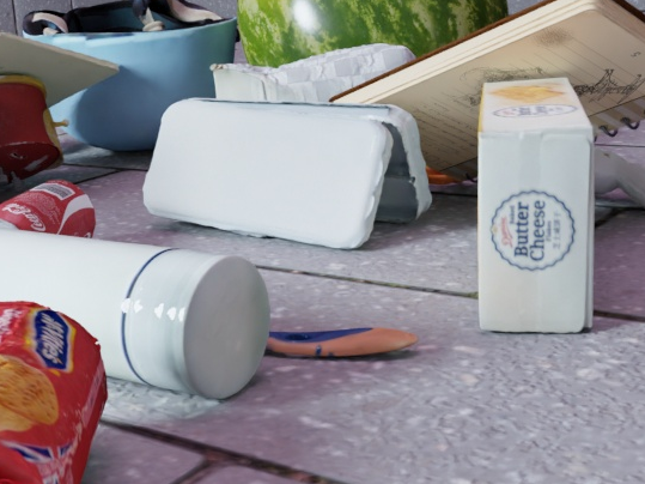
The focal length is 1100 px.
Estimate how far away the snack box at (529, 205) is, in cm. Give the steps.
Opposite edges: (535, 79), (535, 332)
True span ≈ 14.6 cm
Span in pixels = 332 − 79 = 253 px
Distance from the camera = focal length × true span / span in pixels = 1100 × 14.6 / 253 = 63.5 cm
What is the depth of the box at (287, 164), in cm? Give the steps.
Opposite edges: (145, 175), (430, 186)
True span ≈ 20.4 cm
Span in pixels = √((430 − 145)² + (186 − 175)²) = 285 px
Distance from the camera = focal length × true span / span in pixels = 1100 × 20.4 / 285 = 78.7 cm
